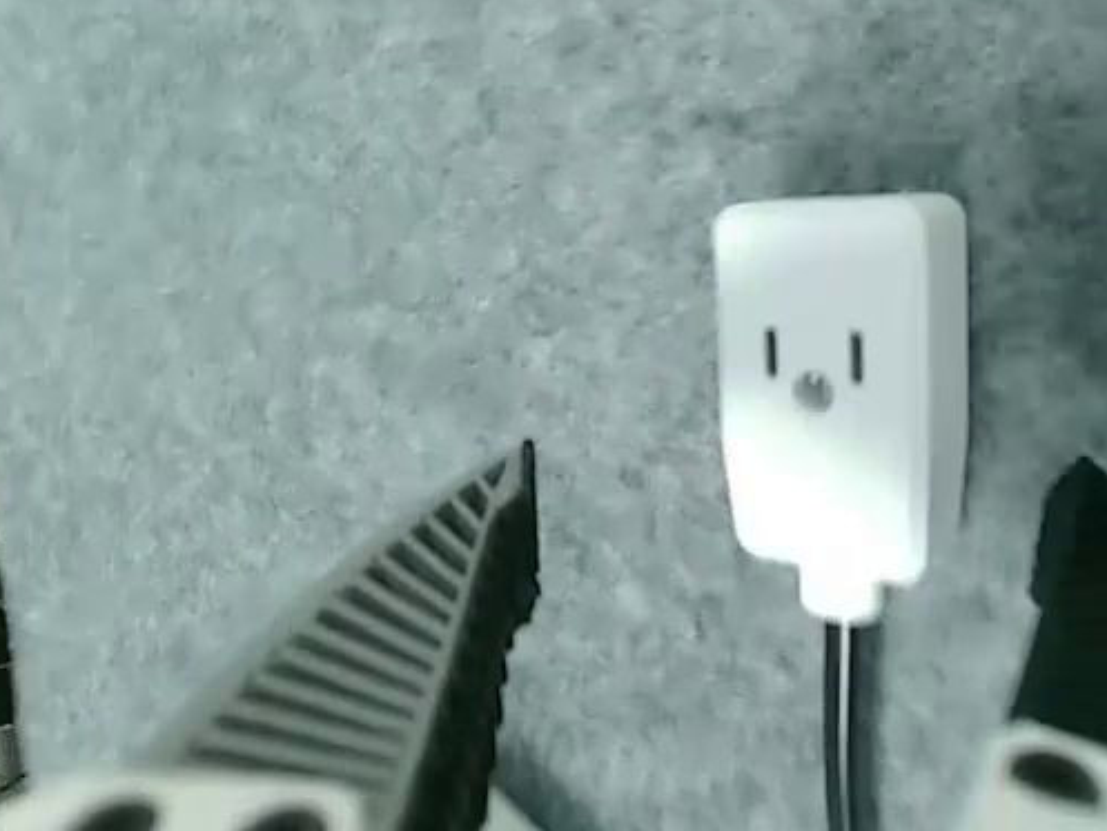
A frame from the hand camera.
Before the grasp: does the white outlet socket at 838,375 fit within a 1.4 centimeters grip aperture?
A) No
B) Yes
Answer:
A) No
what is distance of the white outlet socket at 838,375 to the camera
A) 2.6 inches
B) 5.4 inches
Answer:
B) 5.4 inches
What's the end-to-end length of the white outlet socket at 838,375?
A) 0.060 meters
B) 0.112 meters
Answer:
A) 0.060 meters
